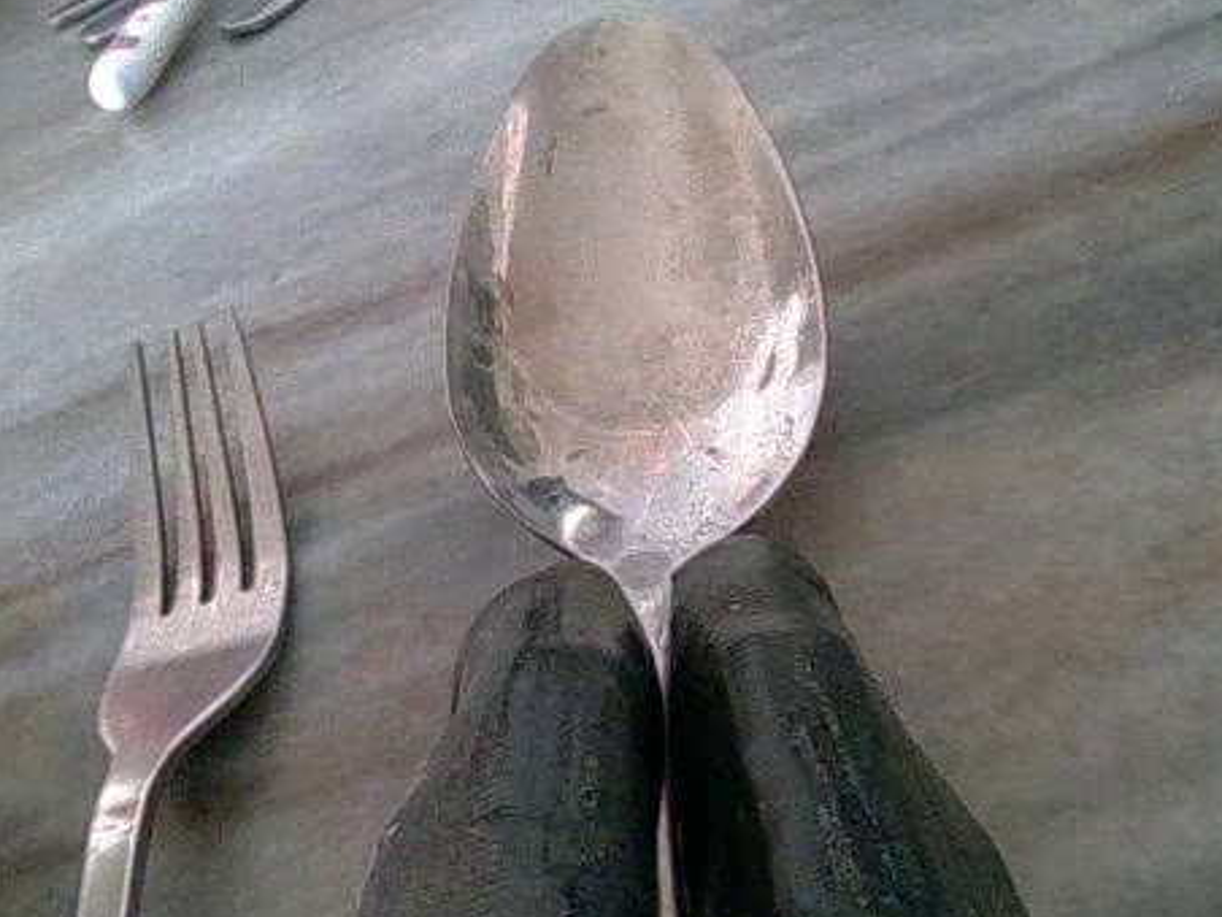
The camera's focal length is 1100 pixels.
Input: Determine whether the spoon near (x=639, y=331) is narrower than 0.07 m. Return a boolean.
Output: true
